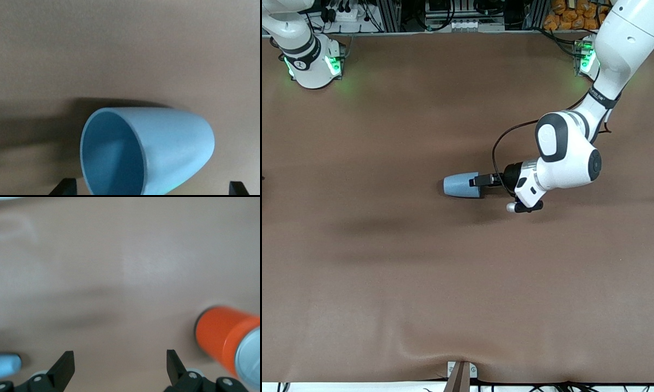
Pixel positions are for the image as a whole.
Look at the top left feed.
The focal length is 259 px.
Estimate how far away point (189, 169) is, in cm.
21.6
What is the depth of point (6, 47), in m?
0.146
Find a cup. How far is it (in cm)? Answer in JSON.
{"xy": [167, 148], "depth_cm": 18.8}
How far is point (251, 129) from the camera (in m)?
0.420
